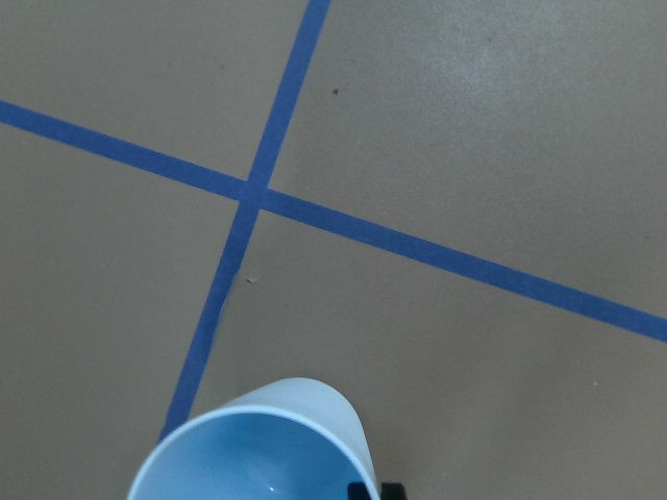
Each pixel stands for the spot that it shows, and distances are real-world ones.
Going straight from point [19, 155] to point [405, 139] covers 18.2 cm.
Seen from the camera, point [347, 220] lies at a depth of 22.0 cm.
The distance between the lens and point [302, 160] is 22.2 cm.
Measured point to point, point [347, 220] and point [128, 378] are 12.5 cm apart.
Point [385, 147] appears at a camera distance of 22.0 cm.
